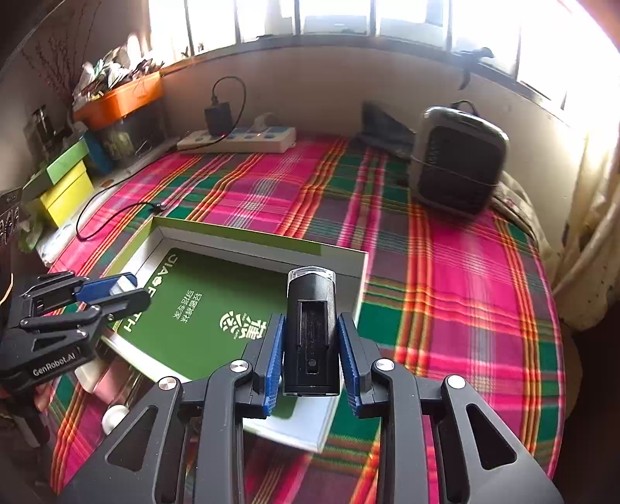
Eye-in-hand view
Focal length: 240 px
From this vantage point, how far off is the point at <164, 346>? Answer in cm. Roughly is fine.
17
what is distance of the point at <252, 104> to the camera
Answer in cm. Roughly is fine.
43
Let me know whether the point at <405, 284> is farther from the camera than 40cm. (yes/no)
no
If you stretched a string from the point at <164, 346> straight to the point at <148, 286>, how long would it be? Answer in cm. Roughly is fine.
8
